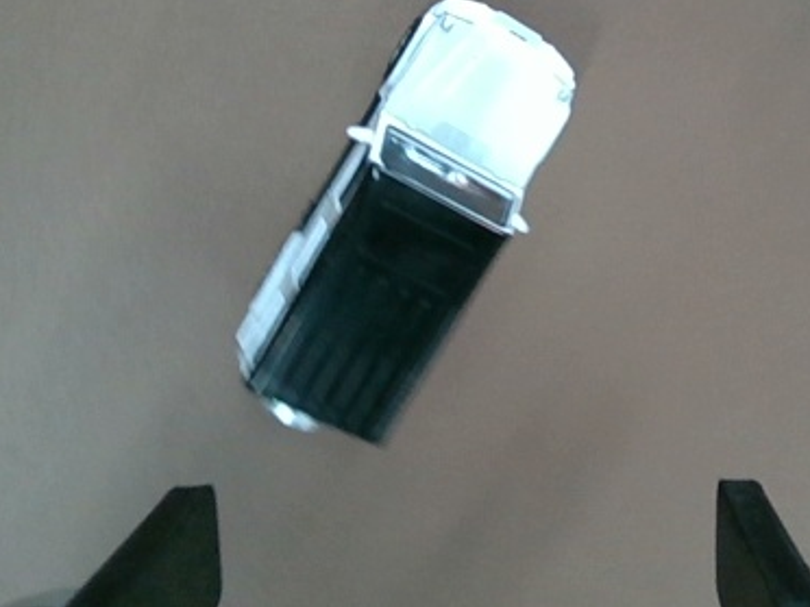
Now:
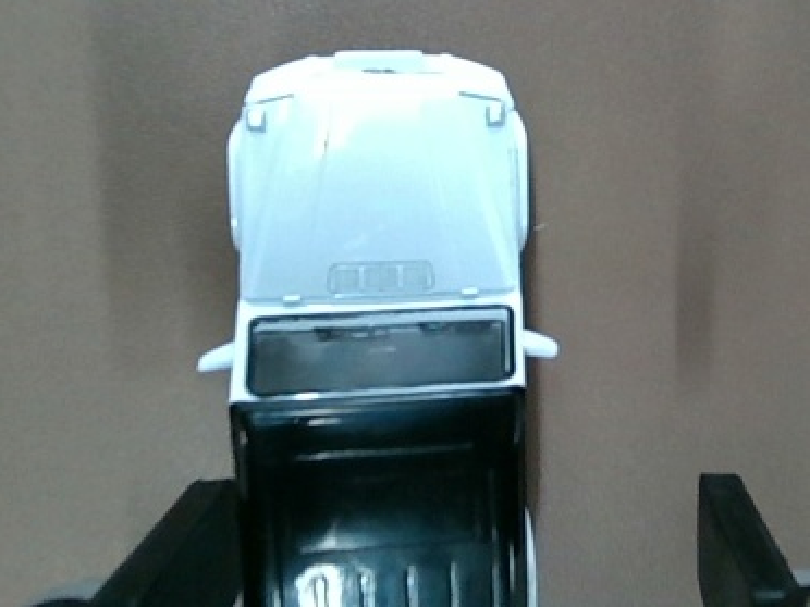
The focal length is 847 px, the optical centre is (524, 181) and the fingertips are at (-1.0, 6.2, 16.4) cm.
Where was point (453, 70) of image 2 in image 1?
[554, 59]
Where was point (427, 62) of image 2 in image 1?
[542, 45]
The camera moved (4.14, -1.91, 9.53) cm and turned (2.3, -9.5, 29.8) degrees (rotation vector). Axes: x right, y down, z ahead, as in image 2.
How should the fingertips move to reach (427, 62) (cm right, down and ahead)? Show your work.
In image 1: (542, 45)
Lens distortion: small
With the camera's turn undone = (542, 45) rotated by (-2.3, 9.5, -29.8) degrees = (615, 50)
Parallax in x = 615 - 427 = 188 px
Pixels from centre = 615 - 524 = 91 px
Depth = (focal length * move right - pixels from centre * move ahead) / parallax = (847 * 4.14 - 91 * 9.53) / 188 = (3506.58 - 867.23) / 188 = 2639.35 / 188 = 14.0 cm
Right of the camera = (x - centre x) * depth / focal length = (427 - 524) * 14.0 / 847 = -1.6 cm
Down from the camera = (y - centre y) * depth / focal length = (62 - 181) * 14.0 / 847 = -2.0 cm
Offset = (right, down, depth) - fingertips = (-1.6, -2.0, 14.0) - (-1.0, 6.2, 16.4) = (-0.6, -8.2, -2.4) cm
Would the fingertips close on that exact spot? no
